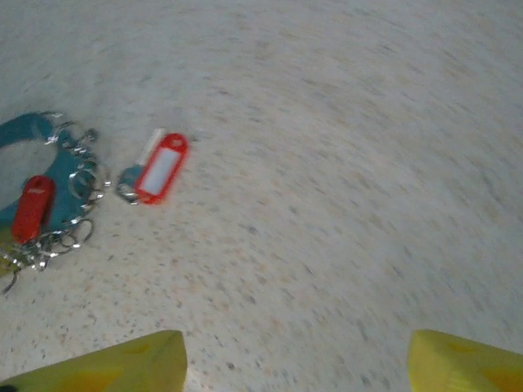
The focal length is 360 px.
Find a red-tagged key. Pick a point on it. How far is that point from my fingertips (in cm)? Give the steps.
Where the fingertips would meet: pixel (296, 347), depth ≈ 9.3 cm
Red-tagged key: pixel (36, 201), depth ≈ 24.5 cm
Forward = object depth − fingertip depth = 24.5 − 9.3 = 15.2 cm
Right of the fingertips ≈ -17.7 cm
Down from the fingertips ≈ -4.3 cm
Total distance = √(forward² + right² + down²) = √(15.2² + (-17.7)² + (-4.3)²) = 23.7 cm
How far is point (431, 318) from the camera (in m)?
0.169
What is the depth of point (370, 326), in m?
0.176
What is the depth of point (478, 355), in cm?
7.3
